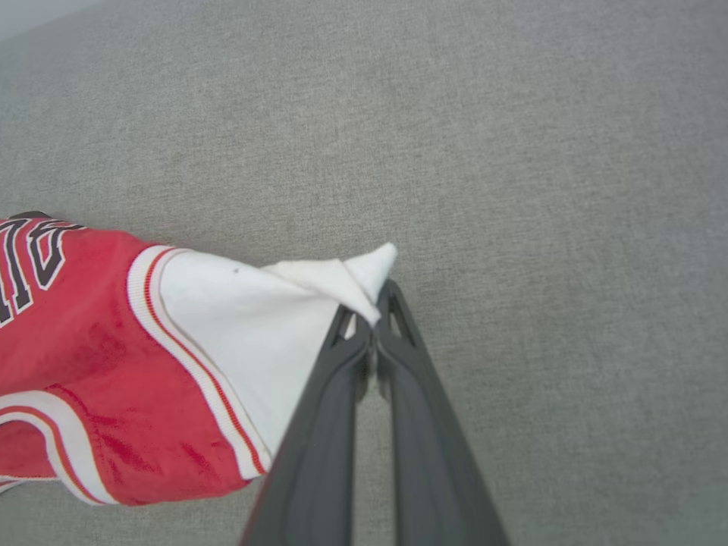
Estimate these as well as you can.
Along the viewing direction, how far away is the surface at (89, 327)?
168 mm.
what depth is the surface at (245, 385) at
153 mm.
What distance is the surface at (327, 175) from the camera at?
213 mm.
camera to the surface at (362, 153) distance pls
214 mm.
